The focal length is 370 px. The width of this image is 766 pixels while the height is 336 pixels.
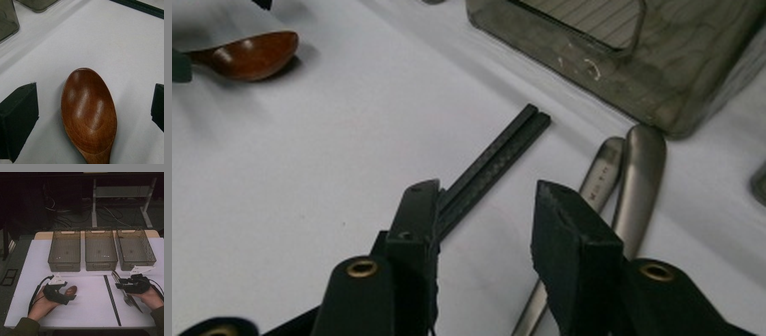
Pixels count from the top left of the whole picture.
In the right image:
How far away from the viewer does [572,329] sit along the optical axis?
0.07m

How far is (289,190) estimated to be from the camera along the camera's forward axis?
18.0cm

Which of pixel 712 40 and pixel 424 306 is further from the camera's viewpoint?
pixel 712 40

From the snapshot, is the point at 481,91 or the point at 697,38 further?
the point at 481,91

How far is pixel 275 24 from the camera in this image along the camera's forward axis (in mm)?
269

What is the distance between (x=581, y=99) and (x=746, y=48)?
0.07 m

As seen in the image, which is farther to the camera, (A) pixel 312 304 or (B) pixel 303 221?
(B) pixel 303 221

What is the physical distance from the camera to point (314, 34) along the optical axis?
0.26 meters

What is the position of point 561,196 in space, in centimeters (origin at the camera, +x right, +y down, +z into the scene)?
(2.3, 0.7, 9.2)

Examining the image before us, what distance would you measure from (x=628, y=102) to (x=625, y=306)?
12.8 centimetres

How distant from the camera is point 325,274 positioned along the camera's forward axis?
153 mm

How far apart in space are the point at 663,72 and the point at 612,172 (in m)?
0.04

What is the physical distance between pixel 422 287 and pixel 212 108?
0.23 meters

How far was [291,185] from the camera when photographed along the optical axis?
182mm

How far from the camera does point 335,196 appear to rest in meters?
0.17

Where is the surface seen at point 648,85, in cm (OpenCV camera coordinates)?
(7.5, -3.4, 16.0)

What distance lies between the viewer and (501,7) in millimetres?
201
